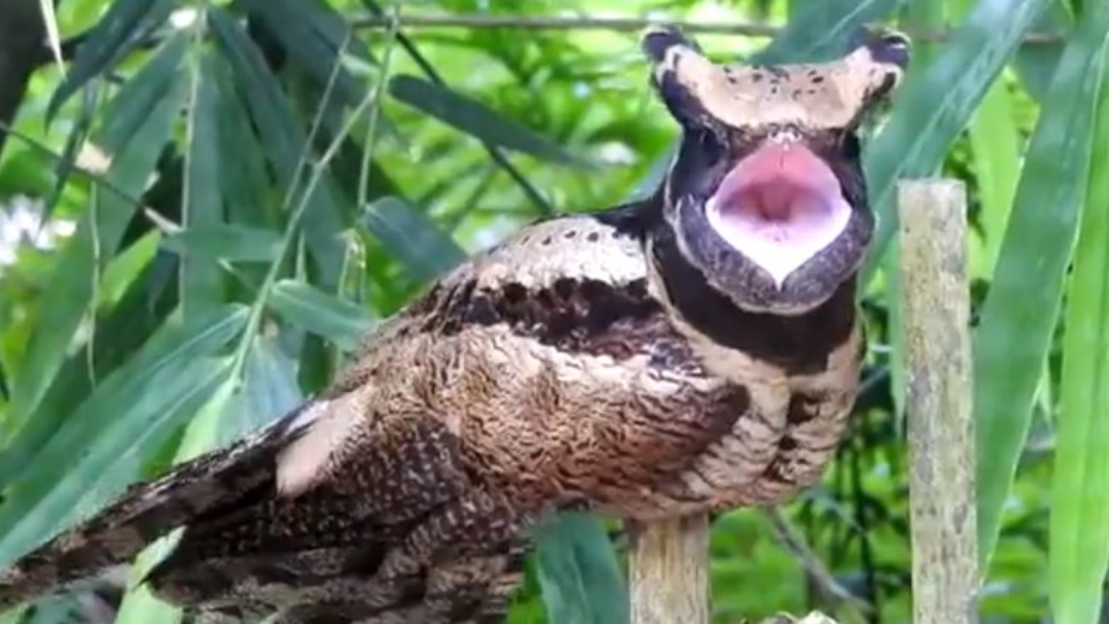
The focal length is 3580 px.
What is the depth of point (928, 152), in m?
0.932
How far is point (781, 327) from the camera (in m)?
0.778
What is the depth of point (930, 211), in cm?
76.0
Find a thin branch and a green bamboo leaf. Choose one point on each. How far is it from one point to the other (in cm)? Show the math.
Thin branch: at (638, 24), depth ≈ 117.4 cm
Green bamboo leaf: at (1030, 275), depth ≈ 90.0 cm
Offset across the image ≈ 12.5 cm
Depth offset = 117.4 - 90.0 = 27.4 cm
Distance = √(offset across the image² + depth offset²) = √(12.5² + 27.4²) = 30.1 cm
